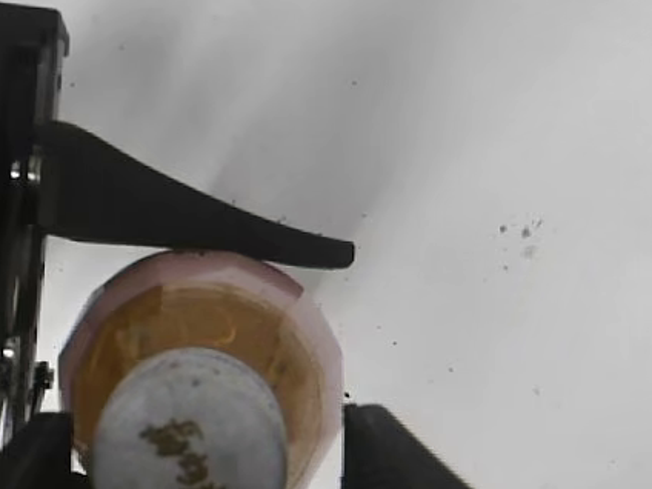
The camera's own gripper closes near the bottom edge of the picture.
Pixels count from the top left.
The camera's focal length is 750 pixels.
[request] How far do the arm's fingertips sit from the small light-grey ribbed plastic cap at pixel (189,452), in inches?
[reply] 0.6 in in a straight line.
